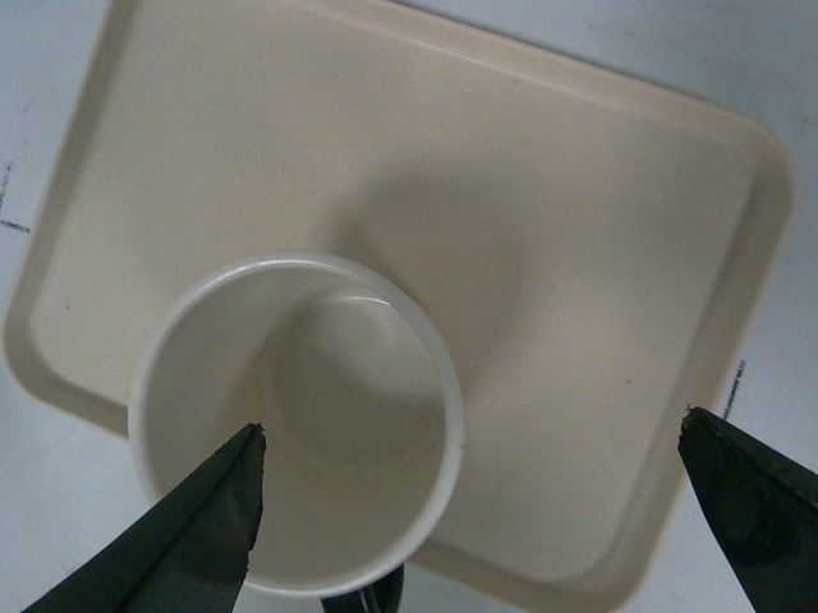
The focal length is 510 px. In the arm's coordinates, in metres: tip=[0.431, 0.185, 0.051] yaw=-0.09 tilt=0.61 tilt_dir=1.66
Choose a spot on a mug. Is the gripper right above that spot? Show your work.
Mug: pixel (297, 344)
Spot straight below the gripper: (455, 404)
Error right in the picture: about -0.073 m
Error up in the picture: about 0.016 m
Picture right, in the arm's axes = (cos(yaw), sin(yaw)) = (cos(-0.09), sin(-0.09)) = (0.996, -0.090)
Picture up, in the arm's axes = (-sin(yaw), cos(yaw)) = (0.090, 0.996)
Move = error right * picture right + error up * picture up = -0.073 * (0.996, -0.090) + 0.016 * (0.090, 0.996) = (-0.071, 0.023) m
New position = tip + move = (0.431, 0.185) + (-0.071, 0.023) = (0.360, 0.208) m
Length of the move = sqrt((-0.071)^2 + 0.023^2) = 0.075 m
Lined up (within 0.02 m)? 0.075 >= 0.02, so no
